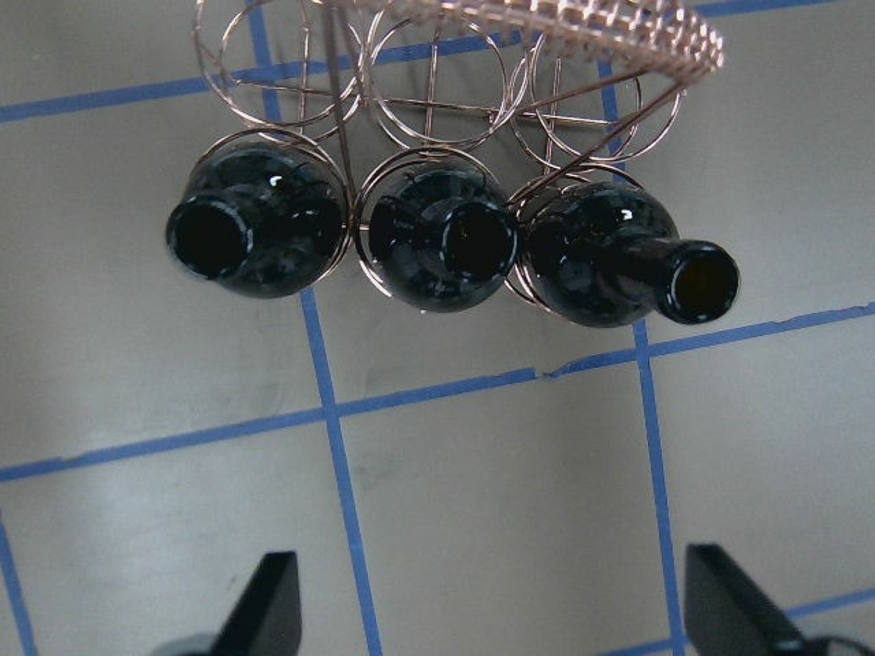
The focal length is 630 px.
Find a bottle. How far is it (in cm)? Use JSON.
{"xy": [606, 260], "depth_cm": 27.2}
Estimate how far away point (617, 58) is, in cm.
15.6
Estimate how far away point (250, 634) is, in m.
0.110
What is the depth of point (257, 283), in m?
0.283
